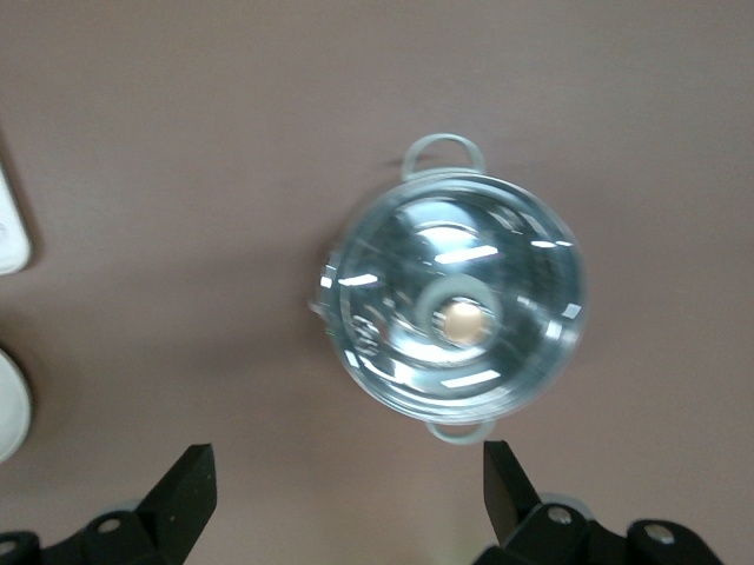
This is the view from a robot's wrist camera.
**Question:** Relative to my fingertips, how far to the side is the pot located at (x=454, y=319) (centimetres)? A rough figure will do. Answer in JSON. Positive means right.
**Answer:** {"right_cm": 8}

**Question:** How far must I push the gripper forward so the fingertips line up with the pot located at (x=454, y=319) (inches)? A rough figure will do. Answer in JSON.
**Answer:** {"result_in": 9}

